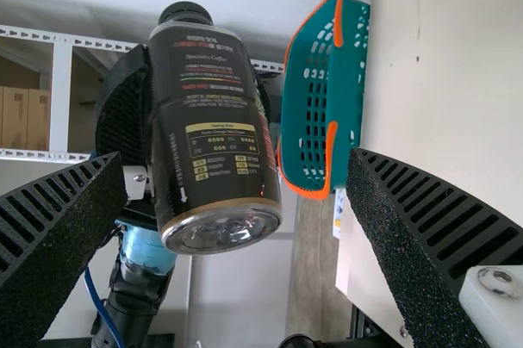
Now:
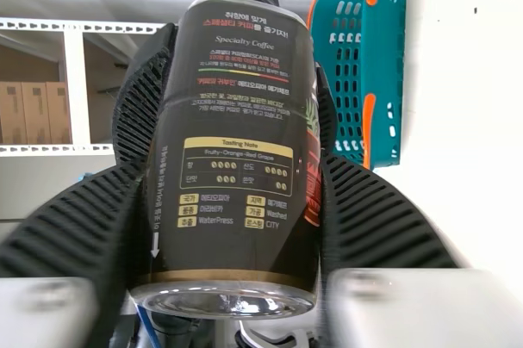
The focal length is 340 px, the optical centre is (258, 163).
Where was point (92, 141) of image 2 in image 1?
[69, 150]
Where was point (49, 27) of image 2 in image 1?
[40, 38]
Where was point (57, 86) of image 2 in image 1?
[40, 94]
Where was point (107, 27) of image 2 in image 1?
[97, 44]
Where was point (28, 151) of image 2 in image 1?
[1, 154]
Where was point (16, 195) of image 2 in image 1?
out of view
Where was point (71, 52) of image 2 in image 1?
[59, 63]
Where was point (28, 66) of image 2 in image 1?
[10, 73]
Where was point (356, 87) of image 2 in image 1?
[324, 118]
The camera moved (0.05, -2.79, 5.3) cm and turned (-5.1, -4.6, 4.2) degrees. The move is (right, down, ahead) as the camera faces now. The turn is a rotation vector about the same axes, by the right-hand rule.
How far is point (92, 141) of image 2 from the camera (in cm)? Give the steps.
Same point in image 1: (69, 150)
Lens distortion: small
Without the rotation = (69, 150) rotated by (5.1, 4.6, -4.2) degrees = (101, 133)
Disparity in x = 101 - 92 = 9 px, too small to triangulate
Depth ≈ 105.7 cm
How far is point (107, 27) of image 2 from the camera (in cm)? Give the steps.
Same point in image 1: (97, 44)
Lens distortion: small
Without the rotation = (97, 44) rotated by (5.1, 4.6, -4.2) degrees = (115, 25)
Disparity in x = 115 - 107 = 8 px, too small to triangulate
Depth ≈ 100.6 cm
